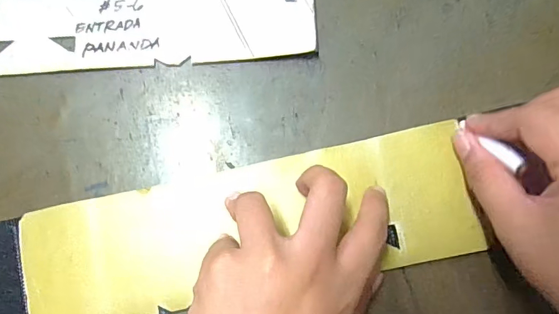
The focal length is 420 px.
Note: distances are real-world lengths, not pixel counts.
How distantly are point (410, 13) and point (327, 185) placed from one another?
0.140 m

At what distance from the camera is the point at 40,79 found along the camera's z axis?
26.4 cm

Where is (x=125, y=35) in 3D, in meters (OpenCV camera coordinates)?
(-0.100, -0.079, 0.270)

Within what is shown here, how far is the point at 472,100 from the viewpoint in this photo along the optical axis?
0.268 metres

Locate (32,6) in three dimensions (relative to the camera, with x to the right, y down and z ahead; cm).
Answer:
(-16.6, -10.2, 27.2)

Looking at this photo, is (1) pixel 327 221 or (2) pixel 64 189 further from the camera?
(2) pixel 64 189

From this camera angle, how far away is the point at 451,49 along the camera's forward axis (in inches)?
10.85

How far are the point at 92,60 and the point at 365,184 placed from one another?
0.189 meters

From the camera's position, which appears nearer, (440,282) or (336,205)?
(336,205)

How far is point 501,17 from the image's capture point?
28.1cm

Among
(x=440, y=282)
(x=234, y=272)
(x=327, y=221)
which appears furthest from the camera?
(x=440, y=282)

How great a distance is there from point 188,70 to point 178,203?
0.281ft

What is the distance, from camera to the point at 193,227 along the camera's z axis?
24.6 cm

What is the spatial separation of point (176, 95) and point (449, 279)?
195mm

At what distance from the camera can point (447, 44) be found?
276mm

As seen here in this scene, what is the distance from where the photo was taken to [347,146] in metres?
0.261

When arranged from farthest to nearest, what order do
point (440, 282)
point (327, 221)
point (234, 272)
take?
point (440, 282) > point (327, 221) > point (234, 272)

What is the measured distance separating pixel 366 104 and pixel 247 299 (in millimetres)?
150

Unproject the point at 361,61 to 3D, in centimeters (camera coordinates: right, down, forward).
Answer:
(4.9, -5.8, 27.2)

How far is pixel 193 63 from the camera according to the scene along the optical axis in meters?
0.268

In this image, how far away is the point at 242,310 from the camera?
162 millimetres
